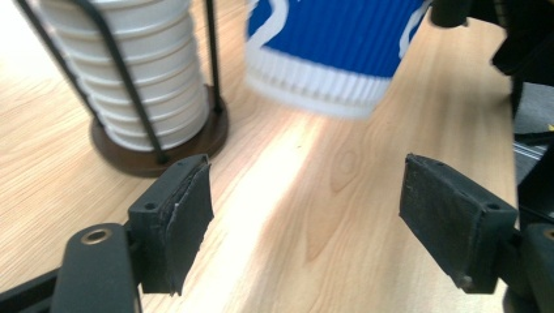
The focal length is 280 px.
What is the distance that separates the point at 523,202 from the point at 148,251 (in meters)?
0.52

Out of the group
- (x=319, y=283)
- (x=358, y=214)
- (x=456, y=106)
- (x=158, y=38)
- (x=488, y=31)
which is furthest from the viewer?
(x=488, y=31)

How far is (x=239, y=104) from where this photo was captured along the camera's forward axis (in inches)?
10.42

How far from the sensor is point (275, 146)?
237 millimetres

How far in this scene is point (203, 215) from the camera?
0.309 ft

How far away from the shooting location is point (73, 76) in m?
0.18

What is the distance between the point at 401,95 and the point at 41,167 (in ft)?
1.06

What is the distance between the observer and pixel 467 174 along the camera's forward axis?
0.768 ft

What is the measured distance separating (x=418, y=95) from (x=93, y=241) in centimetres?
31.0

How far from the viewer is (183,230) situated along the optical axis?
0.08 meters

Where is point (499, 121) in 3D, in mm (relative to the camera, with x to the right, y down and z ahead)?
(220, -35, 278)

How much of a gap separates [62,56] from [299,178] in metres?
0.18

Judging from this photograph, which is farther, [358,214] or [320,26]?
[358,214]

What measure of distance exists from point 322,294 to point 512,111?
11.41 inches

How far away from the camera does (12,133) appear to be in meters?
0.22

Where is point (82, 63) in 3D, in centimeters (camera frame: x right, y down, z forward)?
(-10.6, -5.1, 15.3)

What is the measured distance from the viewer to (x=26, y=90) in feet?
0.83

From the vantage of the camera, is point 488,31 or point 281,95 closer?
point 281,95

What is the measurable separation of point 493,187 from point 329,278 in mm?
161

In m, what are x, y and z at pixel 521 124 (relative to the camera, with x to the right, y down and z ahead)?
(1.010, -0.133, 1.162)

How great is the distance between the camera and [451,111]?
0.28 meters

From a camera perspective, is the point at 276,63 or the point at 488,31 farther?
the point at 488,31

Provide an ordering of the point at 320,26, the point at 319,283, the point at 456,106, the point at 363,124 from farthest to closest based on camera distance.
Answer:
the point at 456,106 > the point at 363,124 > the point at 319,283 > the point at 320,26
